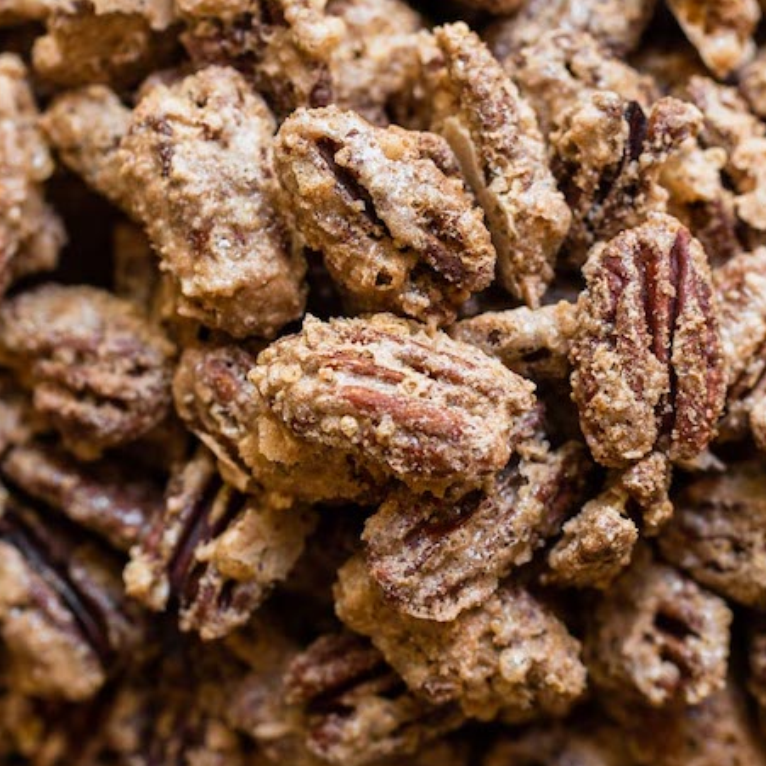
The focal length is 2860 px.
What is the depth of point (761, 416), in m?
0.299
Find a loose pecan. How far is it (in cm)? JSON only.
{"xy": [647, 345], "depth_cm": 29.0}
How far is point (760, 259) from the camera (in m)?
0.302
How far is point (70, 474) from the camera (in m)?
0.312
